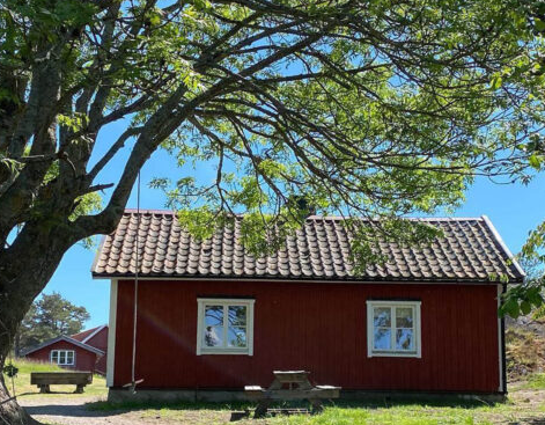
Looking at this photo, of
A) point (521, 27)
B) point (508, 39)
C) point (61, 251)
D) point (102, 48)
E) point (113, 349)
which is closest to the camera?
point (521, 27)

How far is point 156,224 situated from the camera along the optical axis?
2165 centimetres

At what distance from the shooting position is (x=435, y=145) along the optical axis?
33.3ft

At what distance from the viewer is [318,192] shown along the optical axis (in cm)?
1247

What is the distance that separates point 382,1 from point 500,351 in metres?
13.8

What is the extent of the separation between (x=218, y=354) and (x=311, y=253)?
3989mm

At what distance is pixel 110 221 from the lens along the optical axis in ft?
31.2

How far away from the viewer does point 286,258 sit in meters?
20.1

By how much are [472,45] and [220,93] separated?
12.7ft

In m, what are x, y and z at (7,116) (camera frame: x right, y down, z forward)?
(-3.10, -1.12, 8.59)

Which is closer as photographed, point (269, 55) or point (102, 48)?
point (102, 48)

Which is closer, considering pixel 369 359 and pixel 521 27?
pixel 521 27

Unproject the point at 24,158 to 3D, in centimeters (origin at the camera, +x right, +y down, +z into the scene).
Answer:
(-266, -58, 787)

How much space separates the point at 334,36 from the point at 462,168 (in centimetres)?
284

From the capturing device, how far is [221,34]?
11.0m

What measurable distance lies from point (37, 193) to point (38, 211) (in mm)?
501

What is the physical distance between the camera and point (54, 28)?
645 cm

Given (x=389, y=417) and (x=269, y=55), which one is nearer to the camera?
(x=269, y=55)

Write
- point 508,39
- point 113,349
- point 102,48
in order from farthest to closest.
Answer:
point 113,349 > point 102,48 > point 508,39

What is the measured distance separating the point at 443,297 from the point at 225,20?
40.9ft

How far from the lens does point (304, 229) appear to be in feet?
71.7

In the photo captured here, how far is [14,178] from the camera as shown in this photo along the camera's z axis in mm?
8205

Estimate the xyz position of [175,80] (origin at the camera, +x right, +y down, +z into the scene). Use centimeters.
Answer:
(-109, -148, 815)
